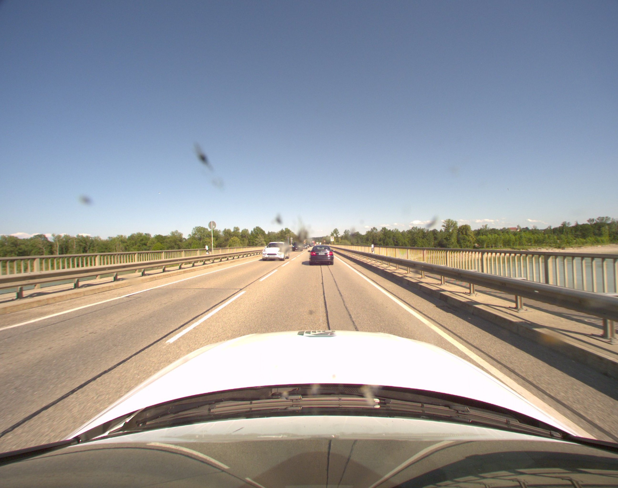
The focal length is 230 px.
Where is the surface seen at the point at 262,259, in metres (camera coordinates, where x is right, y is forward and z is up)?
(-4.86, 22.26, -1.57)

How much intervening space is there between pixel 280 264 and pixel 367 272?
22.6ft

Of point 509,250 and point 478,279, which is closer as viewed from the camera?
point 478,279

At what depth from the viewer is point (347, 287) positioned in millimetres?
7591

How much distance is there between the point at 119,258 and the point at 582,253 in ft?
47.7

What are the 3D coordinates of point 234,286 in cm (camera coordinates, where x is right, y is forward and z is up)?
(-282, 825, -153)

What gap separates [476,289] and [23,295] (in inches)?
455

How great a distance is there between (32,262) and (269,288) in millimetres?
7067

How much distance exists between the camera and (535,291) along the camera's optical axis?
3.71 meters

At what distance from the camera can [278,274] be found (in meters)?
11.0

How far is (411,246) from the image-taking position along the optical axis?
11.9 m

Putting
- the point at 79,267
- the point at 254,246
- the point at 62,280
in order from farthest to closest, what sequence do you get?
1. the point at 254,246
2. the point at 79,267
3. the point at 62,280

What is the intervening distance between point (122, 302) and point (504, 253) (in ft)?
33.4

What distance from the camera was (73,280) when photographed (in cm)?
701

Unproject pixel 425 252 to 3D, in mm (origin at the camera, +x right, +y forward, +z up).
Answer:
(5138, 10596, -443)

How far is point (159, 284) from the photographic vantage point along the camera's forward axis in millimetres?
8536

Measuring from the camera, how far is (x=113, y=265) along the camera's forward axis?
31.9ft

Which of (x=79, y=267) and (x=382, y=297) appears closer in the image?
(x=382, y=297)

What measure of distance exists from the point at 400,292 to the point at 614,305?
4.27 metres

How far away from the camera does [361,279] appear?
9.23 m

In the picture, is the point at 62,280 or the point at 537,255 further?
the point at 62,280

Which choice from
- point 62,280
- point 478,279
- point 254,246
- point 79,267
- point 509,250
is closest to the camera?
point 478,279

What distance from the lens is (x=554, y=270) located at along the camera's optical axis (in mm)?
4718
